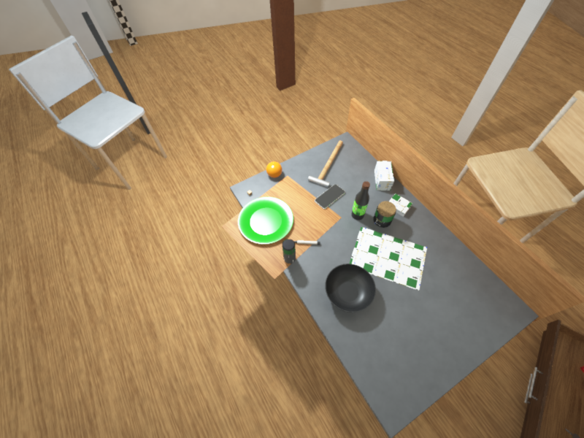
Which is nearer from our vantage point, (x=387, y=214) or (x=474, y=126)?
(x=387, y=214)

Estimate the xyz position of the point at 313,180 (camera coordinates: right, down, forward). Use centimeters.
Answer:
(10.8, -19.2, 154.9)

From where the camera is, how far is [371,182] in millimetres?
1560

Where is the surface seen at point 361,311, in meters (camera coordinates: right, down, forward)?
(0.275, 0.364, 1.218)

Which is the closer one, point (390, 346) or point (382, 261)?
point (390, 346)

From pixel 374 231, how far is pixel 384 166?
13.59 inches

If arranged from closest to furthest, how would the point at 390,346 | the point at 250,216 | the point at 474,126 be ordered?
the point at 390,346 < the point at 250,216 < the point at 474,126

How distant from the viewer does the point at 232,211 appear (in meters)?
2.22

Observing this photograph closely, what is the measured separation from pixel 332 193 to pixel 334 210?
0.09 metres

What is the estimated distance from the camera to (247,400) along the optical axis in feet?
5.21

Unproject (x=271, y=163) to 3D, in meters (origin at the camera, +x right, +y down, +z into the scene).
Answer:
(-0.100, -0.276, 1.545)

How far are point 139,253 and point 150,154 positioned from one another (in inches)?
36.05

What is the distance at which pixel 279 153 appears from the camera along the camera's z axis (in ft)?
8.21

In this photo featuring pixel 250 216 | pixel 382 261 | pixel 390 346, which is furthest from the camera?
pixel 250 216

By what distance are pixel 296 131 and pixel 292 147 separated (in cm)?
20.0

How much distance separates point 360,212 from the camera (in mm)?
1389

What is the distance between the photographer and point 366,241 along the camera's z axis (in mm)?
1380

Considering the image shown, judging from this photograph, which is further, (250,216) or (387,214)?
(250,216)

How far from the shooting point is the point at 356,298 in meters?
1.24

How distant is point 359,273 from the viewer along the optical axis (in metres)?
1.27

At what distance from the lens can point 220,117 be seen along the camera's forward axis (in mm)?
2754

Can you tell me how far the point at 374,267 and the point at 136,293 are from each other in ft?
4.80

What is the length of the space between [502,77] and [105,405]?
3005 millimetres
